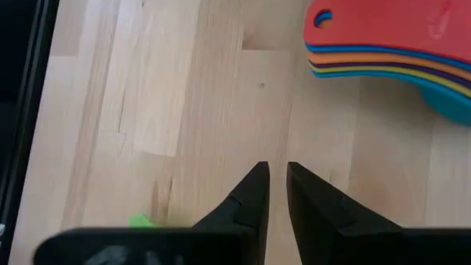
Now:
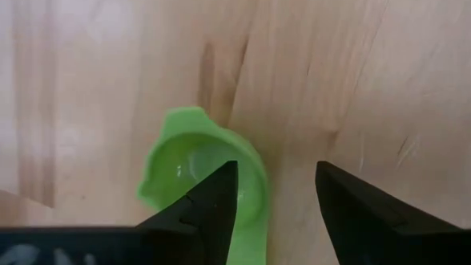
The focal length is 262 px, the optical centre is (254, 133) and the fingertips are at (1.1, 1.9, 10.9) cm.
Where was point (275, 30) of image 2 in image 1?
[183, 175]
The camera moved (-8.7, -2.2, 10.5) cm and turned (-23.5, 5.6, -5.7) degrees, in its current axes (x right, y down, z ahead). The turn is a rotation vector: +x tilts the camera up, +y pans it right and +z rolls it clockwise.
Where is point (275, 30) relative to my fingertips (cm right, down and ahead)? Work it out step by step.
Same point in image 1: (183, 175)
Lens distortion: small
Without the rotation = (183, 175) rotated by (23.5, -5.6, 5.7) degrees = (154, 56)
Disparity in x = 154 − 275 = -121 px
Pixels from centre = 154 − 254 = -100 px
Depth = (focal length × move right − pixels from centre × move ahead) / disparity = (262 × (-8.7) − (-100) × 10.5) / (-121) = (-2279.4 − (-1050)) / (-121) = -1229.4 / (-121) = 10.2 cm
Right of the camera = (x − centre x) × depth / focal length = (275 − 254) × 10.2 / 262 = 0.8 cm
Down from the camera = (y − centre y) × depth / focal length = (30 − 133) × 10.2 / 262 = -4.0 cm
Offset = (right, down, depth) − fingertips = (0.8, -4.0, 10.2) − (1.1, 1.9, 10.9) = (-0.3, -5.9, -0.7) cm
Between the fingers? no
